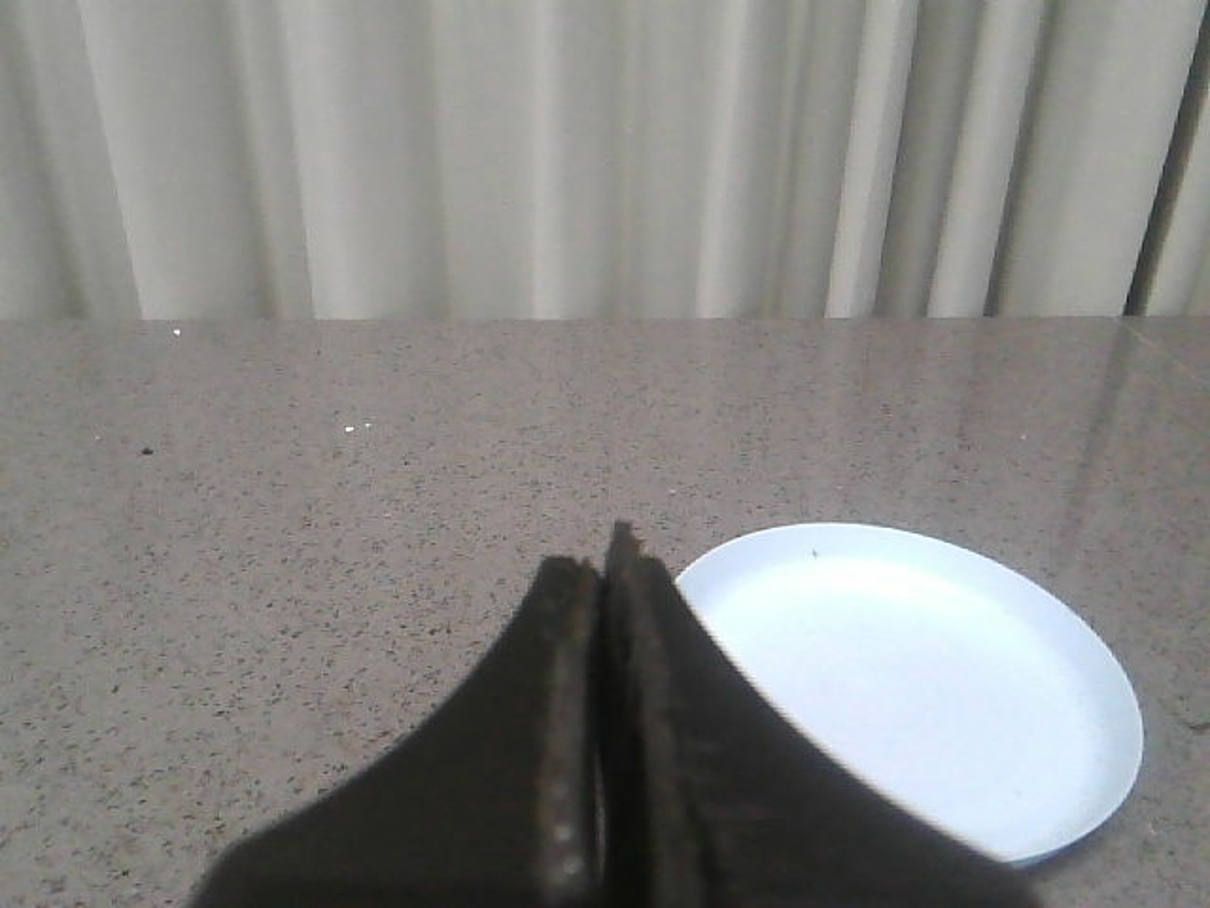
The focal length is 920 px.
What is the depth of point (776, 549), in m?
0.446
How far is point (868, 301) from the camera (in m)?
0.764
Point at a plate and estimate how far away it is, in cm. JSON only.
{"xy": [929, 689], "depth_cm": 38.1}
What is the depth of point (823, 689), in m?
0.382
